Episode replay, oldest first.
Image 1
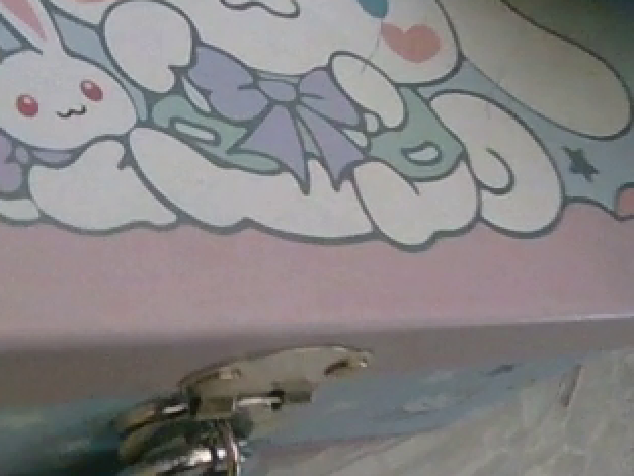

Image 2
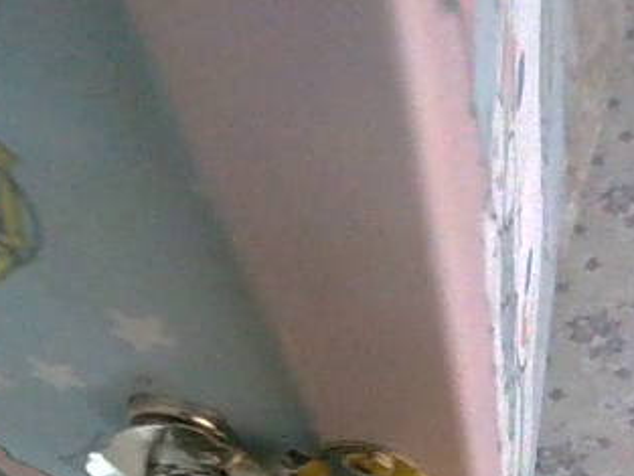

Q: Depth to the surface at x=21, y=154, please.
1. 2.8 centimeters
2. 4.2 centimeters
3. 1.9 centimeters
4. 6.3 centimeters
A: 4
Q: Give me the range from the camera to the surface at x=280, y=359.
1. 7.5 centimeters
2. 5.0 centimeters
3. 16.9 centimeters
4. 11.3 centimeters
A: 1
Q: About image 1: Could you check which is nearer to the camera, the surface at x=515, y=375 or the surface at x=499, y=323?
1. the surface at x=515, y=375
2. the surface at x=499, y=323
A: 2
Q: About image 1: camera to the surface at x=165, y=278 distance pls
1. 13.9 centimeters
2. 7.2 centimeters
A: 2
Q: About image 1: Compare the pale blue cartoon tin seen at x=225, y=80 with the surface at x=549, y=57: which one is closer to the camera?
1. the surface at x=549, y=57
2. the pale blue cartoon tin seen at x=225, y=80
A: 2
